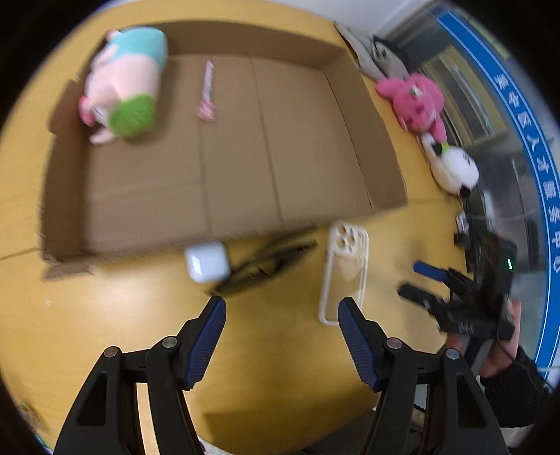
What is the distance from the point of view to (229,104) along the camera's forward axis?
0.896 feet

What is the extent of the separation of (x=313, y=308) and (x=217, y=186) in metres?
0.21

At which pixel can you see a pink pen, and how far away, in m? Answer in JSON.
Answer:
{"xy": [206, 92], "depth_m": 0.259}

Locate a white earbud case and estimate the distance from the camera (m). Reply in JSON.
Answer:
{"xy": [206, 262], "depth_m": 0.230}

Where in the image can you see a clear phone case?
(345, 269)

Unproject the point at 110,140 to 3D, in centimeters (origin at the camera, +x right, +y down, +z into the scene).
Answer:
(-22.9, -13.3, 20.0)

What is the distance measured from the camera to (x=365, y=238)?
33.0cm

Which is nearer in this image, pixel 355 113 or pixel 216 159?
pixel 216 159

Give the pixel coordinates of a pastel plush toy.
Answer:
(122, 84)

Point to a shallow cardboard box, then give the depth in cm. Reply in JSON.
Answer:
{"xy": [364, 115], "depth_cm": 31.3}

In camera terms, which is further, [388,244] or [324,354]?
[388,244]

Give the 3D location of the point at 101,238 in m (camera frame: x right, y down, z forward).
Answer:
(-0.214, -0.001, 0.194)

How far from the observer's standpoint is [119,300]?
195mm

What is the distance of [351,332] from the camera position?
0.09 metres

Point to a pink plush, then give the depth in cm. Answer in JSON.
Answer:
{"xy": [416, 99], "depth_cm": 37.1}

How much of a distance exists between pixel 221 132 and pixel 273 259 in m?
0.19

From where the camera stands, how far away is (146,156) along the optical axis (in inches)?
8.75

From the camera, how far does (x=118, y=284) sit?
19.8 cm

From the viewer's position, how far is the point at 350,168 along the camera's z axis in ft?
1.12

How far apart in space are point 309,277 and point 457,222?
56.3cm

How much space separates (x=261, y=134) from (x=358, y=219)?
204mm

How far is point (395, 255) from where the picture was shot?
0.37m

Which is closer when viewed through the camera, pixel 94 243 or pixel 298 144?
pixel 94 243
